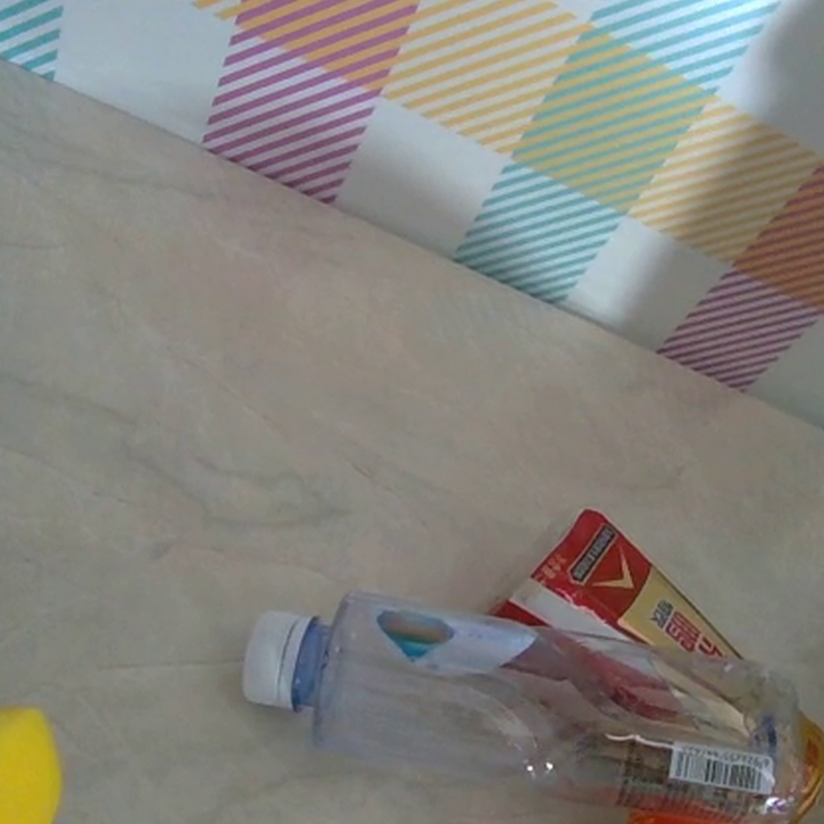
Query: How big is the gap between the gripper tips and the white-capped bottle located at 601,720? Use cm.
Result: 16.4 cm
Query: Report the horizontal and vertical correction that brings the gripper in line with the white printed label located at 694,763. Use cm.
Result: 7.7 cm to the right / 11.4 cm down
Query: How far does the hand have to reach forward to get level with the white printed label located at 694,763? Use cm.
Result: 10.1 cm
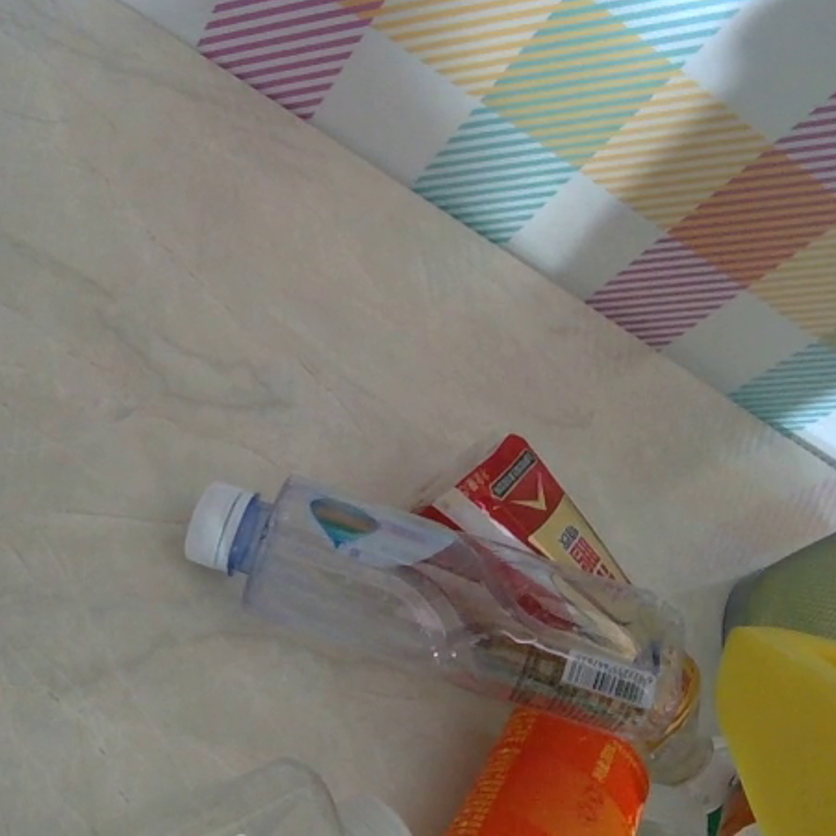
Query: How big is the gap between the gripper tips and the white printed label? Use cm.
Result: 18.3 cm
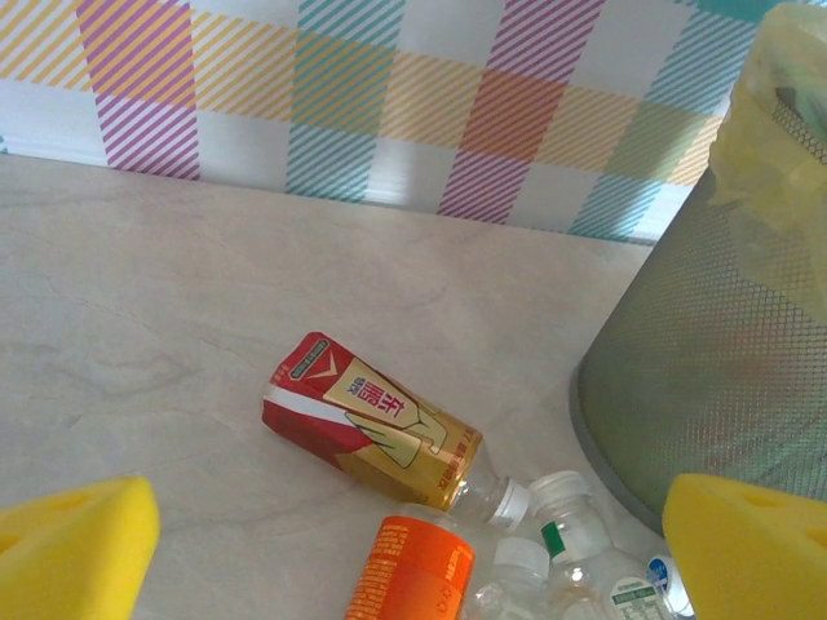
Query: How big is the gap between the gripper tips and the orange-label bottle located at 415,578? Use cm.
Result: 19.6 cm
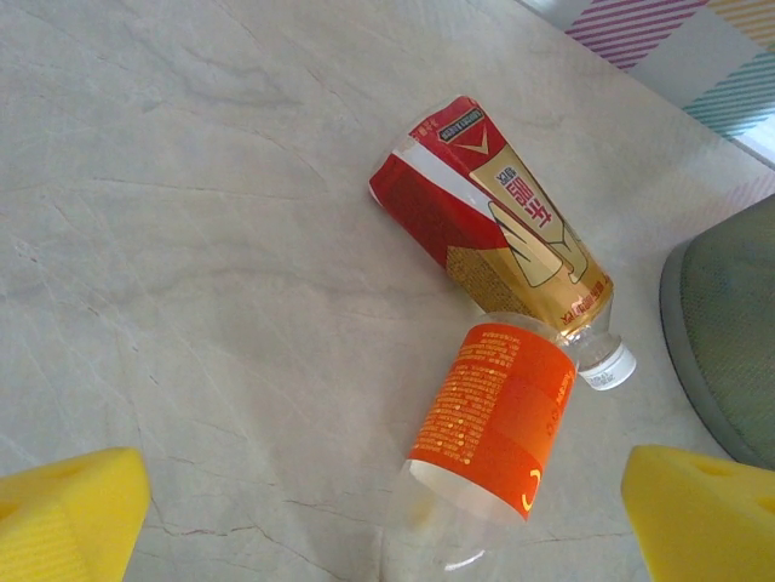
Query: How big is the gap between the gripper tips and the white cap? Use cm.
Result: 21.5 cm
